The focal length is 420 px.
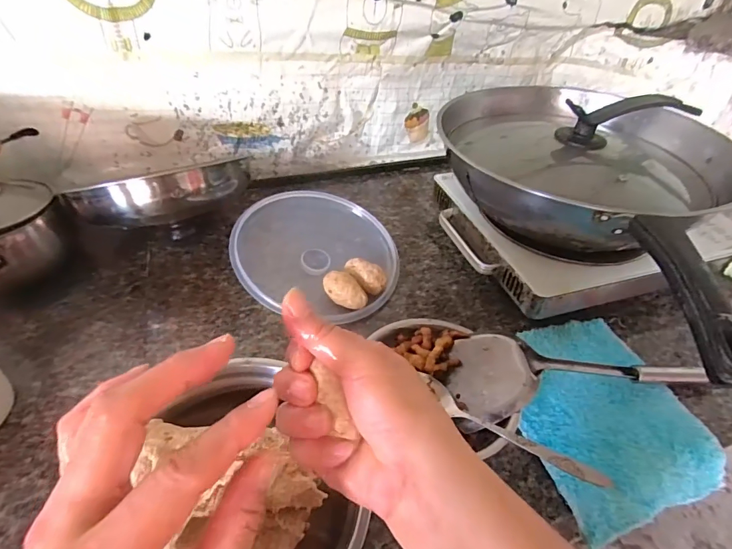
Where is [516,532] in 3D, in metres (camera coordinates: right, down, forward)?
(0.068, 0.117, 0.188)

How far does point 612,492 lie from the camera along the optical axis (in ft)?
1.141

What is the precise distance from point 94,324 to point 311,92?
451 mm

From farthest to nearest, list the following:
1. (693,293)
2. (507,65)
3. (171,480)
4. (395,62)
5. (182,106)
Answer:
1. (507,65)
2. (395,62)
3. (182,106)
4. (693,293)
5. (171,480)

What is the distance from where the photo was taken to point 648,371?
1.366ft

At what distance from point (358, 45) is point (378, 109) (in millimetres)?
115

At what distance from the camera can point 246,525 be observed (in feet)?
0.562

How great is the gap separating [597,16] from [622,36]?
7.7 cm

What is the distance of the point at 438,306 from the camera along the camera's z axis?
0.512 metres

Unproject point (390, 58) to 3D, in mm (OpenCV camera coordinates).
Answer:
(39, -346, 666)

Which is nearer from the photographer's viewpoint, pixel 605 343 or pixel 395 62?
pixel 605 343

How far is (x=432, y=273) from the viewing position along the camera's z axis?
0.559 meters

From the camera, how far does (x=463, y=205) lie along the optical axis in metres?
0.572

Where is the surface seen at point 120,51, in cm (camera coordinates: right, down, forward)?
(-31.3, -28.4, 52.8)

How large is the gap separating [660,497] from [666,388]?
116 mm

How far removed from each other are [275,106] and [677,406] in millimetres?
641

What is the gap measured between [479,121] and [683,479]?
0.466 meters

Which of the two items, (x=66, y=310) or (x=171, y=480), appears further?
(x=66, y=310)

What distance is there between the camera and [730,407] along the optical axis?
421mm

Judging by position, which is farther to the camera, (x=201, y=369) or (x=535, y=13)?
(x=535, y=13)

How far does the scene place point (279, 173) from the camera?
71.5 centimetres

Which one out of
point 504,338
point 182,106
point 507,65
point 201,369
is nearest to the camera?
point 201,369

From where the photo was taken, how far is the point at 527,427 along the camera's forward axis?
39.1cm
